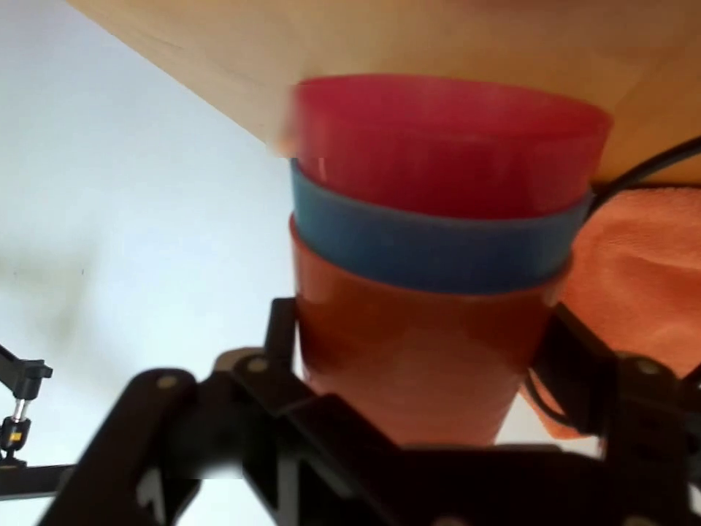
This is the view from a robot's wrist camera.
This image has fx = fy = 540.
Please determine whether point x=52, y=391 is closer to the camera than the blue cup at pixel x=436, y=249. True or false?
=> false
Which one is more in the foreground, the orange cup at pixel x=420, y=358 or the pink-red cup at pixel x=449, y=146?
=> pink-red cup
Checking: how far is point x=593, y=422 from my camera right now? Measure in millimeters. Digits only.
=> 130
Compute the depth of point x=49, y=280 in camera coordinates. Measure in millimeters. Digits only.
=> 750
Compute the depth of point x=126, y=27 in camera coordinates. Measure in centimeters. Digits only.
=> 28.7
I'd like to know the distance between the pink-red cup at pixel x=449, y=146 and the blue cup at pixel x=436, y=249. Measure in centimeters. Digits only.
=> 2.1
